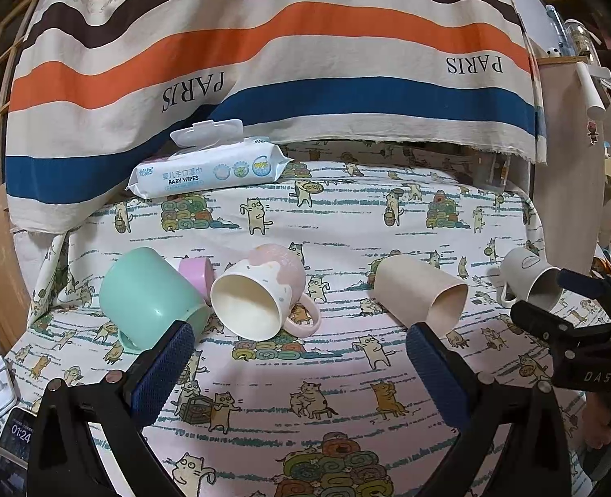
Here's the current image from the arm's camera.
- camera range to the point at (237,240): 332 mm
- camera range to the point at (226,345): 241 mm
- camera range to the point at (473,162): 396 mm
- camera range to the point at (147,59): 194 mm
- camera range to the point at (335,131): 370 mm
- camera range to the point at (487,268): 391 mm
